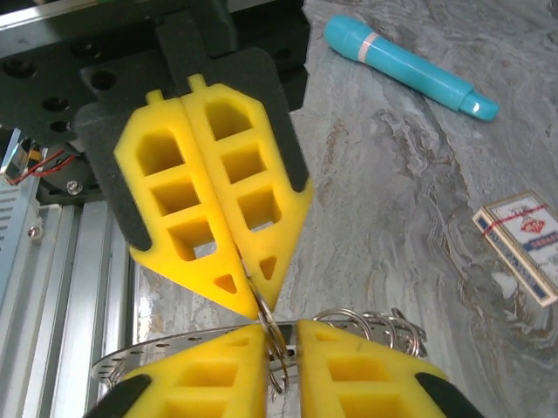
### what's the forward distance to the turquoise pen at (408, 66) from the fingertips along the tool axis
36.5 centimeters

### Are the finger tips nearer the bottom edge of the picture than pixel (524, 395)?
no

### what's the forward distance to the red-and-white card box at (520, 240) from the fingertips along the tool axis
16.9 centimeters

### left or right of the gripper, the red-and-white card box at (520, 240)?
right

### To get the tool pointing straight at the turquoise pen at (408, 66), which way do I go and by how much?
right 15.2 centimeters and up 5.4 centimeters

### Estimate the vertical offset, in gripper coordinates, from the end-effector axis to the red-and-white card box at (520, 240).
down 7.0 centimeters

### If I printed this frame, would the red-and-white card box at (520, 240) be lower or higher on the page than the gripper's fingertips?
higher

